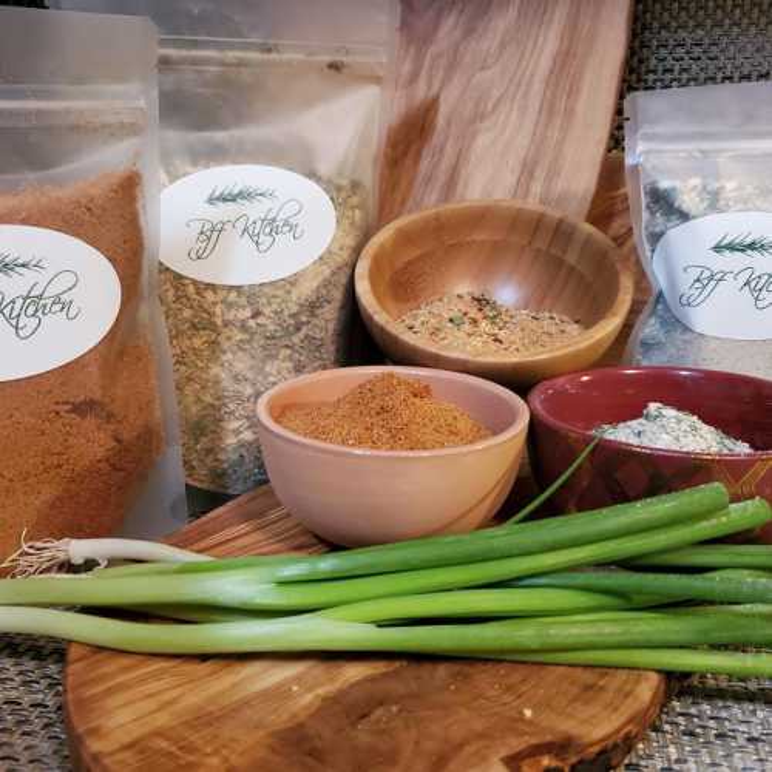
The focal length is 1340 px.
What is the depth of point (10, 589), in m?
0.51
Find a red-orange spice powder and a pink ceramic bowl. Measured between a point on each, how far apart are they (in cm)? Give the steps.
Red-orange spice powder: pixel (385, 417), depth ≈ 54.4 cm
Pink ceramic bowl: pixel (394, 474), depth ≈ 51.7 cm
Difference in the image plane ≈ 2.2 cm
Depth difference = 54.4 - 51.7 = 2.7 cm
Total distance = sqrt(difference in the image plane^2 + depth difference^2) = sqrt(2.2^2 + 2.7^2) = 3.5 cm
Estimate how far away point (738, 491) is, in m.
0.52
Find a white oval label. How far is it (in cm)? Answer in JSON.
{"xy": [244, 224], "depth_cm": 63.2}
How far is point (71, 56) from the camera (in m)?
0.57
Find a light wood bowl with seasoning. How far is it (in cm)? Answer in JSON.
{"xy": [501, 272], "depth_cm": 71.3}
